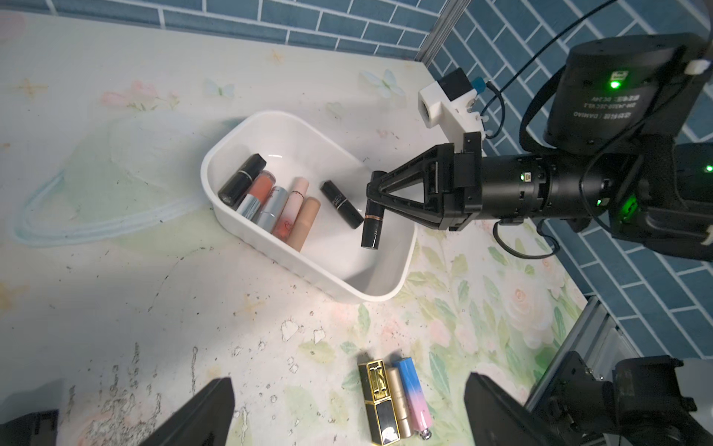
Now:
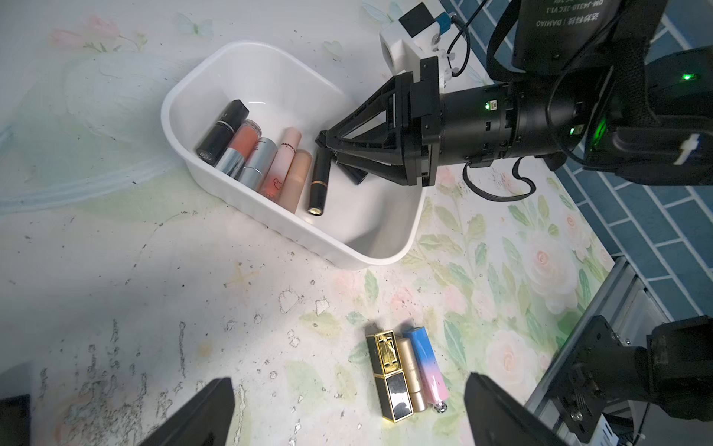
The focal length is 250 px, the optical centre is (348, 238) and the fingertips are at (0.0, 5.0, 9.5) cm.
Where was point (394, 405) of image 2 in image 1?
[382, 431]
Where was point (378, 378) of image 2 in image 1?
[369, 404]
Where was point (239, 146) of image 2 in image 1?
[257, 193]
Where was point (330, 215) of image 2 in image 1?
[331, 255]
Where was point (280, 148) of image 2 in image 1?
[291, 195]
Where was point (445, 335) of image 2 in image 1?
[430, 365]
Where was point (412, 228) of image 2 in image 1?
[404, 268]
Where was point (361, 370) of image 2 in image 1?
[353, 397]
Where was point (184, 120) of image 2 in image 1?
[215, 171]
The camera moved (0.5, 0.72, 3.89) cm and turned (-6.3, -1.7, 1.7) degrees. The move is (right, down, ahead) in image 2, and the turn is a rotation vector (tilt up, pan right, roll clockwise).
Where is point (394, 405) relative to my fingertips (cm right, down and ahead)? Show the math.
Match in image 1: (382, 431)
Lens distortion: small, but non-square pixels can throw off triangulation
Estimated depth ≈ 23.7 cm
Right of the camera ≈ 4.4 cm
Down from the camera ≈ 14.8 cm
Offset = (right, down, depth) − fingertips = (4.4, 14.8, 23.7) − (0.0, 5.0, 9.5) = (4.4, 9.8, 14.2) cm
Would closing now pinch that exact spot? no
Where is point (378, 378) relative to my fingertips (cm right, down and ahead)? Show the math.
Match in image 1: (369, 404)
Lens distortion: small, but non-square pixels can throw off triangulation
Estimated depth ≈ 24.9 cm
Right of the camera ≈ 3.0 cm
Down from the camera ≈ 13.0 cm
Offset = (right, down, depth) − fingertips = (3.0, 13.0, 24.9) − (0.0, 5.0, 9.5) = (3.0, 8.0, 15.4) cm
Would closing now pinch that exact spot? no
